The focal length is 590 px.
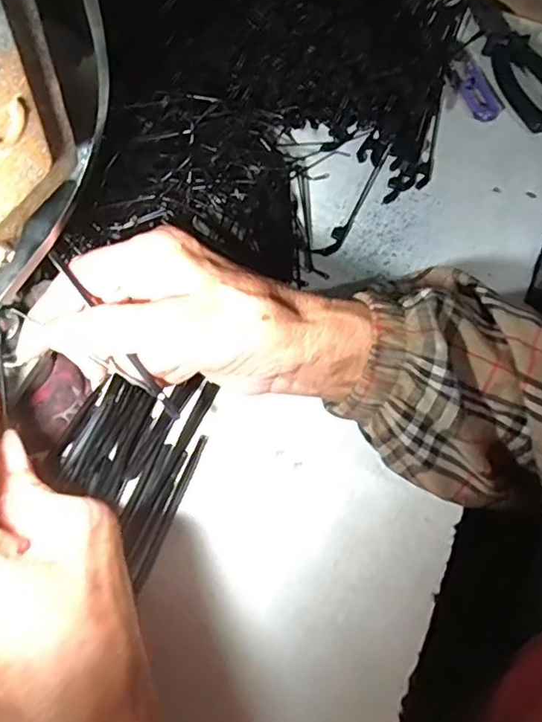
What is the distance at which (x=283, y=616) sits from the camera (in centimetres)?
29.3

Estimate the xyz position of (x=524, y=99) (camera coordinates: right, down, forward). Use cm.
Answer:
(20.0, -20.6, 43.7)

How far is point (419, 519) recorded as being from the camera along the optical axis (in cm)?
31.2

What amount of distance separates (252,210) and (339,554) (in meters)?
0.194

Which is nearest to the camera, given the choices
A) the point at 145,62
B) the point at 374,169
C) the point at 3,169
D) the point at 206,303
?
the point at 3,169

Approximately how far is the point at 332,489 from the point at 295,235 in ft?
0.500

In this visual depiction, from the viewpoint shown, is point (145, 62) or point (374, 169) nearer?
point (145, 62)

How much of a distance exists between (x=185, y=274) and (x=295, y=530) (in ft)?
0.446

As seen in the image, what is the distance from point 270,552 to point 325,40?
0.316 meters

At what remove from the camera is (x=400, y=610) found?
0.297 meters

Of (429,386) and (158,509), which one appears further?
(158,509)

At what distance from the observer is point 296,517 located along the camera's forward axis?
30.7cm

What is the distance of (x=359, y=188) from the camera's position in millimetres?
394

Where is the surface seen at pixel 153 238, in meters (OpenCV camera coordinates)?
(-0.054, -0.057, 0.261)

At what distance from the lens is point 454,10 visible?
1.607ft

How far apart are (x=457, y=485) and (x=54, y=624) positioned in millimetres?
181

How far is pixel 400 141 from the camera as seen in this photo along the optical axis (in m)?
0.394

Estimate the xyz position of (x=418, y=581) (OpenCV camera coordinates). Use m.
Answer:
(0.067, 0.097, 0.301)

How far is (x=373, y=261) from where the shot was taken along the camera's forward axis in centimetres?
37.1

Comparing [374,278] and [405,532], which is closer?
[405,532]

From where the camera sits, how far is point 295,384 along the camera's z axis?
278 mm

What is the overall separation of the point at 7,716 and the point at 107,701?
2.6cm

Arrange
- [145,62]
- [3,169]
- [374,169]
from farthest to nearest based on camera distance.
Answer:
[374,169] → [145,62] → [3,169]
